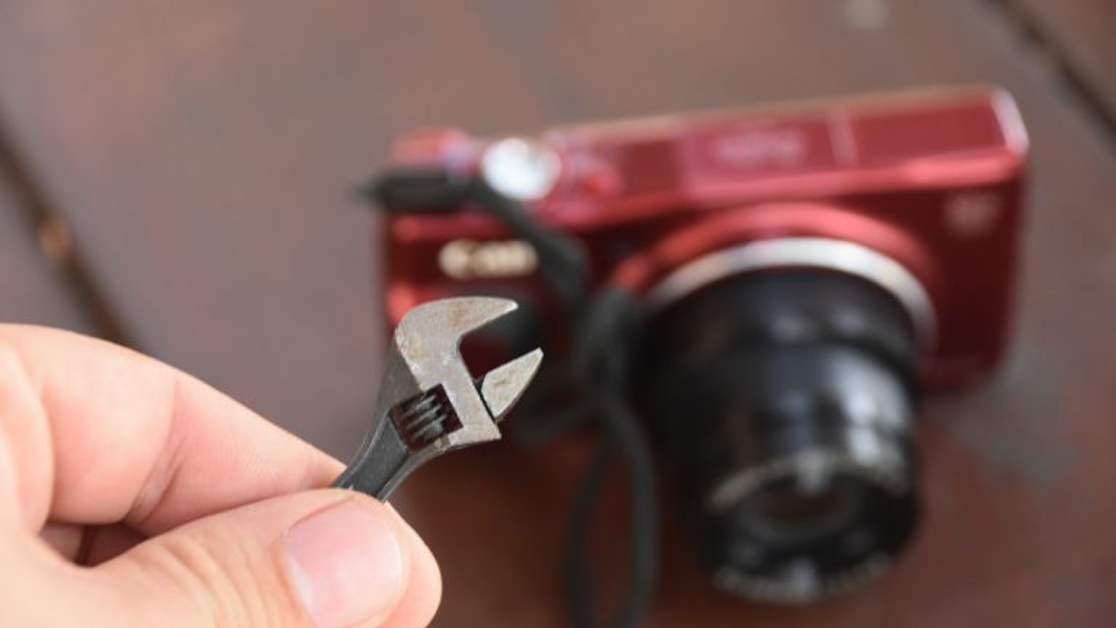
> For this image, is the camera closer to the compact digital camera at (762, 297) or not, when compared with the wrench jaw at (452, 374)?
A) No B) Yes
A)
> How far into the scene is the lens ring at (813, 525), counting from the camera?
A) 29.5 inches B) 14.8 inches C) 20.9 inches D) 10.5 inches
B)
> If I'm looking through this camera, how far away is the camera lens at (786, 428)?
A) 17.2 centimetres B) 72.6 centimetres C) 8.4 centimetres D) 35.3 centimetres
D)
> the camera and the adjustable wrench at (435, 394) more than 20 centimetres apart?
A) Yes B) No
A)
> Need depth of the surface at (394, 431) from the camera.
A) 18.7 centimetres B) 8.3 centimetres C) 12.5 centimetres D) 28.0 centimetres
D)
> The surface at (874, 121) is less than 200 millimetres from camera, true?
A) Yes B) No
B)
